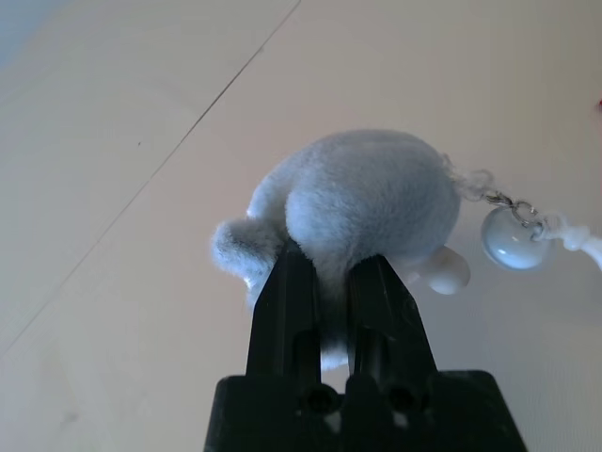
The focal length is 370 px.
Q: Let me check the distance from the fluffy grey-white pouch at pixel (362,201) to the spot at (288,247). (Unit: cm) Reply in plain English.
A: About 2.6 cm, straight-line.
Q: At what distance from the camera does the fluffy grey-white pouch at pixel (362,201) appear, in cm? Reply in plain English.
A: Roughly 10.1 cm from the viewpoint.
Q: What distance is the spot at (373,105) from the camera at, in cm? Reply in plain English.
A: About 24.3 cm from the camera.
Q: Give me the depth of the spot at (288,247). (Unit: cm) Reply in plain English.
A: I'd estimate 11.0 cm.
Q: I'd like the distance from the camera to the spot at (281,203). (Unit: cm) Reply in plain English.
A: Estimated at 11.9 cm.
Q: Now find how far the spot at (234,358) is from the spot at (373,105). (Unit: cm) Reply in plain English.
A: I get 17.8 cm.
